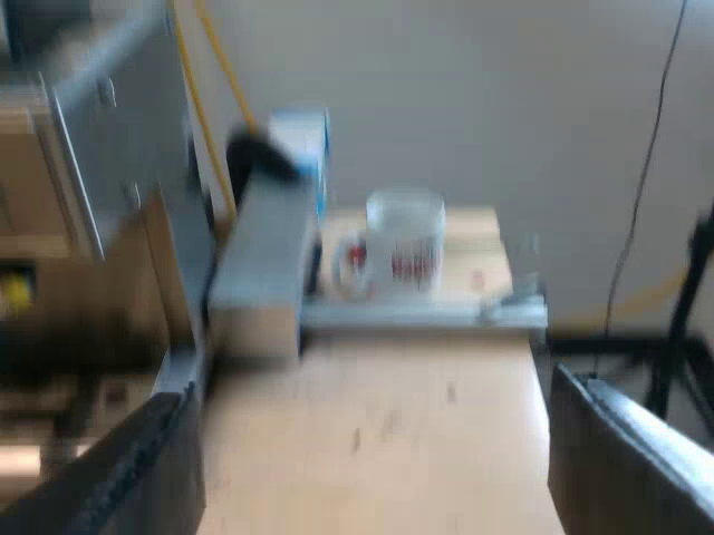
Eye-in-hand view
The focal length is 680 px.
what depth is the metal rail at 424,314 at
65.7 cm
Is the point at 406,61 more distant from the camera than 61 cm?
yes
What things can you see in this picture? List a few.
mug, wooden boards, metal rails, cables, gripper fingers
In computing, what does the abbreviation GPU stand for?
graphics processing unit
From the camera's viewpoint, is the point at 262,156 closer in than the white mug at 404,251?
no
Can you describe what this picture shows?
A blurry view between two dark gripper fingers shows a white mug with red markings on a pale wooden surface, with metal parts on the left and a plain wall behind.
